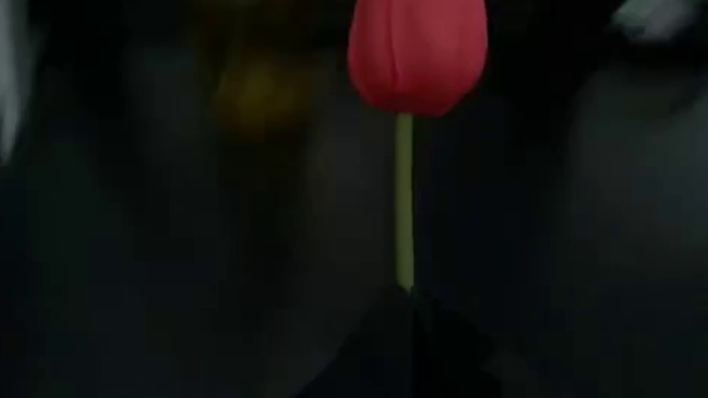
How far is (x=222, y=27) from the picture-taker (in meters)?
0.26

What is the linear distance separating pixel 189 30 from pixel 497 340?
27.7 cm

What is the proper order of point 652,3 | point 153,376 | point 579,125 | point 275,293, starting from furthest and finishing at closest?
point 652,3
point 579,125
point 275,293
point 153,376

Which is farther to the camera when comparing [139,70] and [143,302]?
[139,70]

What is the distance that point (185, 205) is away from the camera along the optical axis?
0.792 feet

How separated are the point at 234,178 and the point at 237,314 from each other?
77 mm

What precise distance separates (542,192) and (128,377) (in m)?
0.22

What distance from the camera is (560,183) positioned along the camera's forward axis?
26.1 cm

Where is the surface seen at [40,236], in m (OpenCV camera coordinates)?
(-0.148, 0.018, 0.227)

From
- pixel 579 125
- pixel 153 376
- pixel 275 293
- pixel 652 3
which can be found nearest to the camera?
pixel 153 376

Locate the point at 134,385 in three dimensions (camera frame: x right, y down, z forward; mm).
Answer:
(-86, 74, 187)

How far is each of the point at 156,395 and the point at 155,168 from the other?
120mm

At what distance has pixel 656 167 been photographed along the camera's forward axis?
272 mm

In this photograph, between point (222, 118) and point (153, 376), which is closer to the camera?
point (153, 376)

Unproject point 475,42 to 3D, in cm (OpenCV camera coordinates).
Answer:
(2.6, -3.4, 10.4)

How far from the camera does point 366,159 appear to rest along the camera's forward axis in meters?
0.27

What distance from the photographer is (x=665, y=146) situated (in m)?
0.28

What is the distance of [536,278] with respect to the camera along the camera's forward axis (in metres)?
0.22

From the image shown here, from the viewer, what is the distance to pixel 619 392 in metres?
0.19

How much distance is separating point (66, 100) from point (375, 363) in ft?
0.94

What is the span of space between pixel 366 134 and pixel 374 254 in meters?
0.08

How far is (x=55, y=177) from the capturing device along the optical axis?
0.25m

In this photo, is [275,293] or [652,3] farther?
[652,3]
